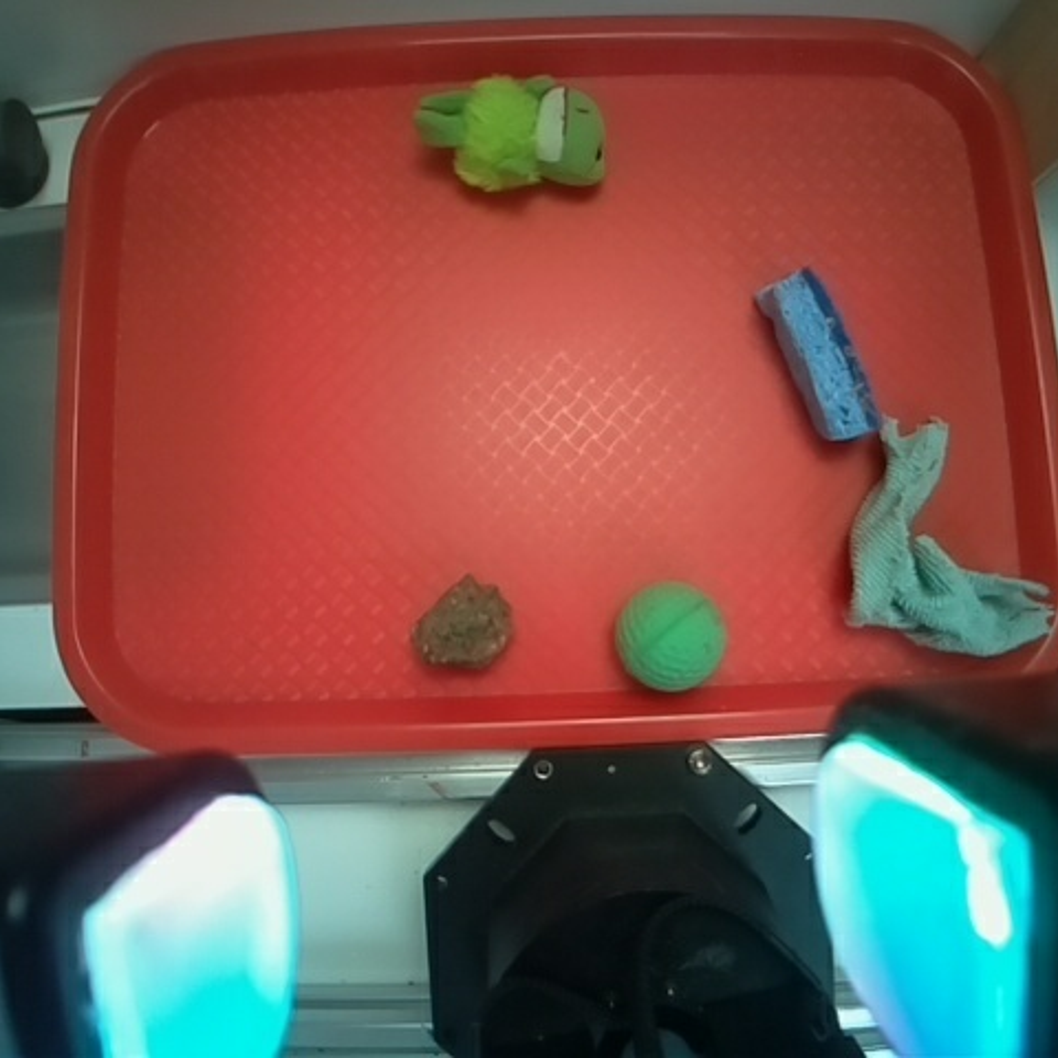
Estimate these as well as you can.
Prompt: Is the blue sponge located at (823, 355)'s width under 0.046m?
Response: Yes

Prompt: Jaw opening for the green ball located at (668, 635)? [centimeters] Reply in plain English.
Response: The physical width of the green ball located at (668, 635) comes out to 3.9cm.

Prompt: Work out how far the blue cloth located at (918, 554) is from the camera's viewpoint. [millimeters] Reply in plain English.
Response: Seen from the camera, the blue cloth located at (918, 554) lies at a depth of 281mm.

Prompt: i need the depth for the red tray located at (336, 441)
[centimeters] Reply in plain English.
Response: From the viewpoint of this photo, the red tray located at (336, 441) is 29.6cm away.

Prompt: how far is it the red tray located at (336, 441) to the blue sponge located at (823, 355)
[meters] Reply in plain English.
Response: The direct distance between the red tray located at (336, 441) and the blue sponge located at (823, 355) works out to 0.195m.

